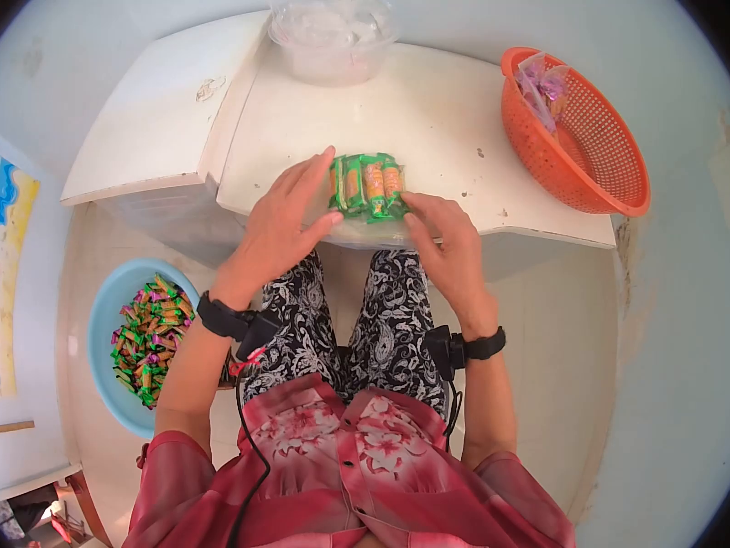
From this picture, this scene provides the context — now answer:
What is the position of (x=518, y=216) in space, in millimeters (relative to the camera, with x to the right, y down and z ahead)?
(246, -94, 396)

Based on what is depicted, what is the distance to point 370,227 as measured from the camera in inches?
13.13

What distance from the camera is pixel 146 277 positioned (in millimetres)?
549

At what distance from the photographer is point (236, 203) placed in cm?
35.9

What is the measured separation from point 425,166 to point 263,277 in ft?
0.920

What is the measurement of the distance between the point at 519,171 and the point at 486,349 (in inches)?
12.55

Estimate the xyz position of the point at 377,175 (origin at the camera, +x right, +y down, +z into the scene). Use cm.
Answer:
(1.6, -12.1, 33.3)

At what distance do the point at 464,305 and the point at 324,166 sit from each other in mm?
217

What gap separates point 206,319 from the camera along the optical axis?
0.888 ft

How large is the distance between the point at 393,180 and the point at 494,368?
0.265m

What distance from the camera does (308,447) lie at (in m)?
0.295

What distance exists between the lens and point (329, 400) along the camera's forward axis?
1.414 feet

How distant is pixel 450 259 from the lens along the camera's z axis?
29.4cm

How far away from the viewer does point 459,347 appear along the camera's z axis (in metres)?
0.308

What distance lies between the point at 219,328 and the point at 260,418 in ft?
0.758

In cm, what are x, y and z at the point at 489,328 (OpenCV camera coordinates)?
(14.7, 6.3, 30.5)

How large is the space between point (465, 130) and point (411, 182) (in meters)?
0.170

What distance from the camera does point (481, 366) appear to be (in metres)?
0.308
